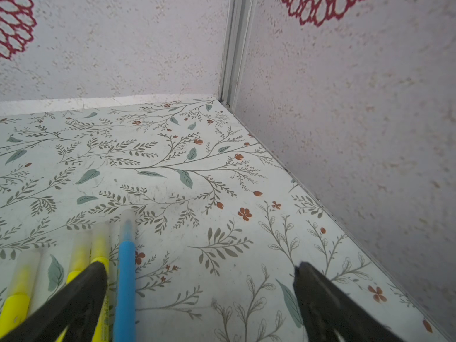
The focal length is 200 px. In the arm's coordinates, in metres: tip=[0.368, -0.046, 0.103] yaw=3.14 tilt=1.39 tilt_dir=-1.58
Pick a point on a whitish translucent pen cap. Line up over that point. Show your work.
Whitish translucent pen cap: at (128, 227)
Going straight down, the gripper lands at: (197, 336)
Offset right in the picture ~ -0.076 m
Offset up in the picture ~ 0.083 m
Picture right, in the arm's axes = (cos(yaw), sin(yaw)) = (cos(3.14), sin(3.14)) = (-1.000, 0.002)
Picture up, in the arm's axes = (-sin(yaw), cos(yaw)) = (-0.002, -1.000)
Move = offset right * picture right + offset up * picture up = -0.076 * (-1.000, 0.002) + 0.083 * (-0.002, -1.000) = (0.076, -0.083) m
Goal = tip + move = (0.368, -0.046) + (0.076, -0.083) = (0.444, -0.129) m
Distance to move = sqrt(0.076**2 + (-0.083)**2) = 0.113 m
Already lined up (within 0.02 m)? 0.113 >= 0.02, so no
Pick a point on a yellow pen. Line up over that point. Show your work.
Yellow pen: at (17, 303)
Going straight down, the gripper lands at: (197, 336)
Offset right in the picture ~ -0.137 m
Offset up in the picture ~ 0.013 m
Picture right, in the arm's axes = (cos(yaw), sin(yaw)) = (cos(3.14), sin(3.14)) = (-1.000, 0.002)
Picture up, in the arm's axes = (-sin(yaw), cos(yaw)) = (-0.002, -1.000)
Move = offset right * picture right + offset up * picture up = -0.137 * (-1.000, 0.002) + 0.013 * (-0.002, -1.000) = (0.137, -0.013) m
Goal = tip + move = (0.368, -0.046) + (0.137, -0.013) = (0.505, -0.059) m
Distance to move = sqrt(0.137**2 + (-0.013)**2) = 0.138 m
Already lined up (within 0.02 m)? 0.138 >= 0.02, so no
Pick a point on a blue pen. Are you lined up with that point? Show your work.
Blue pen: at (124, 321)
Going straight down, the gripper lands at: (197, 336)
Offset right in the picture ~ -0.054 m
Offset up in the picture ~ 0.004 m
Picture right, in the arm's axes = (cos(yaw), sin(yaw)) = (cos(3.14), sin(3.14)) = (-1.000, 0.002)
Picture up, in the arm's axes = (-sin(yaw), cos(yaw)) = (-0.002, -1.000)
Move = offset right * picture right + offset up * picture up = -0.054 * (-1.000, 0.002) + 0.004 * (-0.002, -1.000) = (0.054, -0.004) m
Goal = tip + move = (0.368, -0.046) + (0.054, -0.004) = (0.422, -0.050) m
Distance to move = sqrt(0.054**2 + (-0.004)**2) = 0.054 m
Lined up (within 0.02 m)? 0.054 >= 0.02, so no
